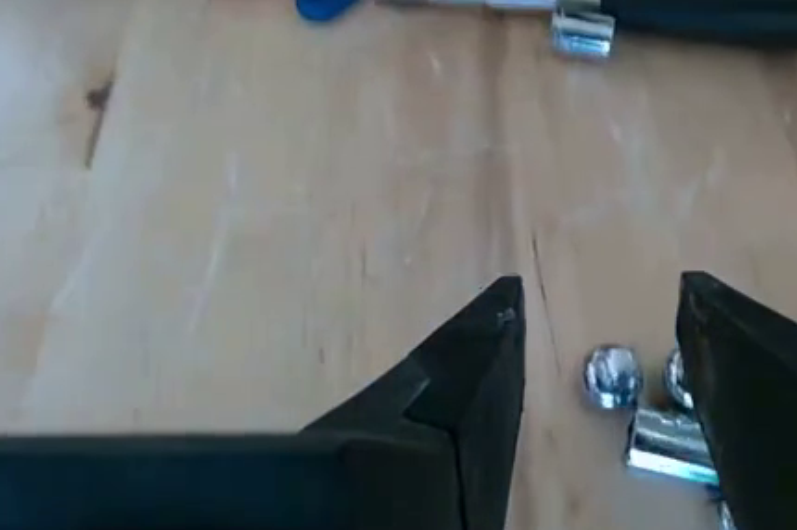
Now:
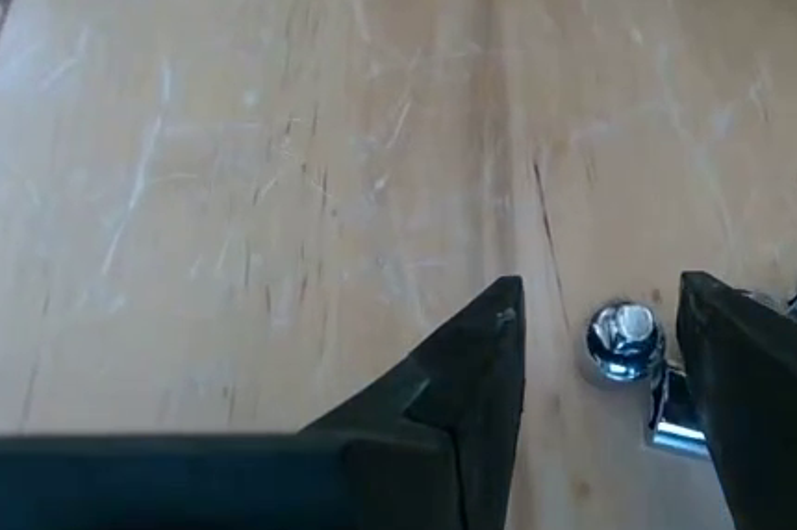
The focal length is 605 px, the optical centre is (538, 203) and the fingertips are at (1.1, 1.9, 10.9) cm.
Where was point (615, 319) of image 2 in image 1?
[604, 359]
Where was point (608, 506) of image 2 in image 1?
[598, 520]
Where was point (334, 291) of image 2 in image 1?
[374, 350]
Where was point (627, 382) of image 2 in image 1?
[615, 409]
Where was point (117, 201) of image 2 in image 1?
[197, 274]
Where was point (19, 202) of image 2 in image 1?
[119, 277]
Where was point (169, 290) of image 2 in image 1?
[242, 347]
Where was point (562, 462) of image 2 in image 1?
[557, 480]
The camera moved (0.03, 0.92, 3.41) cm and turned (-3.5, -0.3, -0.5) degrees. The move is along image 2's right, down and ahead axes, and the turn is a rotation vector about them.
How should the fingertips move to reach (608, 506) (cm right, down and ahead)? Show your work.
Match in image 1: (598, 520)
Lens distortion: small
With the camera's turn undone = (598, 520) rotated by (3.5, 0.3, 0.5) degrees = (597, 475)
Shift in y = 475 − 506 = -31 px
Pixels from centre = 475 − 203 = 272 px
Depth = (focal length × move down − pixels from centre × move ahead) / shift = (605 × 0.92 − 272 × 3.41) / (-31) = (556.6 − 927.52) / (-31) = -370.92 / (-31) = 12.0 cm
Right of the camera = (x − centre x) × depth / focal length = (608 − 538) × 12.0 / 605 = 1.4 cm
Down from the camera = (y − centre y) × depth / focal length = (506 − 203) × 12.0 / 605 = 6.0 cm
From the fingertips = (right, down, depth) − fingertips = (1.4, 6.0, 12.0) − (1.1, 1.9, 10.9) = (0.3, 4.1, 1.1) cm
Between the fingers? no
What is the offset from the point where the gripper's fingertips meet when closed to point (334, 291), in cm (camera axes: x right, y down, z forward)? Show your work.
Match in image 1: (374, 350)
Lens distortion: small
With the camera's turn undone = (374, 350) rotated by (3.5, 0.3, 0.5) degrees = (378, 310)
Shift in x = 378 − 334 = 44 px
Pixels from centre = 378 − 538 = -160 px
Depth = (focal length × move right − pixels from centre × move ahead) / shift = (605 × 0.03 − (-160) × 3.41) / 44 = (18.15 − (-545.6)) / 44 = 563.75 / 44 = 12.8 cm
Right of the camera = (x − centre x) × depth / focal length = (334 − 538) × 12.8 / 605 = -4.3 cm
Down from the camera = (y − centre y) × depth / focal length = (291 − 203) × 12.8 / 605 = 1.9 cm
From the fingertips = (right, down, depth) − fingertips = (-4.3, 1.9, 12.8) − (1.1, 1.9, 10.9) = (-5.4, 0.0, 1.9) cm
Between the fingers? no
